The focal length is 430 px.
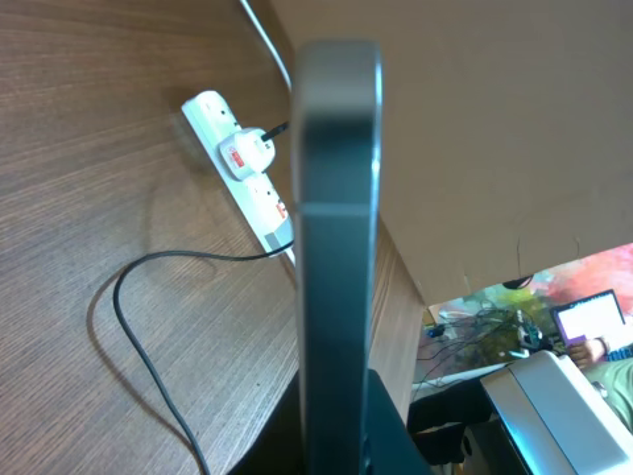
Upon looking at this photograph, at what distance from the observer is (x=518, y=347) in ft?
7.228

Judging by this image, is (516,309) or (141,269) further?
(516,309)

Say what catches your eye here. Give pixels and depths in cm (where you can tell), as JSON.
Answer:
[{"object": "socket", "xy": [215, 116], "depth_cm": 49.9}, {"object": "thin black cable", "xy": [141, 345]}, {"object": "phone", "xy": [338, 198]}]

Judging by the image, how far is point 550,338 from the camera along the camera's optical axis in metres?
2.210

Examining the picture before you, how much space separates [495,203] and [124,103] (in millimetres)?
679

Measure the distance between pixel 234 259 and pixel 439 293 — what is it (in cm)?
62.6

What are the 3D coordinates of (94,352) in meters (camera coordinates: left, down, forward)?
(0.158, 0.082, 0.311)

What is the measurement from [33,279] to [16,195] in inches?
2.36

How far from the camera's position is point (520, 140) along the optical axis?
0.762 m

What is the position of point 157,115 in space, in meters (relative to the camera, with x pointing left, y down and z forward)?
(0.164, -0.126, 0.451)

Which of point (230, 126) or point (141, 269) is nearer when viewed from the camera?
point (141, 269)

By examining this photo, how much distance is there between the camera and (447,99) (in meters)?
0.767

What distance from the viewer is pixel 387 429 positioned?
6.5 centimetres

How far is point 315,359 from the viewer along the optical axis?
55 mm

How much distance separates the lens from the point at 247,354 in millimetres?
439

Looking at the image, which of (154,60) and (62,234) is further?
(154,60)

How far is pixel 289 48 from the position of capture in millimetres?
800

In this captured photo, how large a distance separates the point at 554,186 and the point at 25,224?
0.811 meters
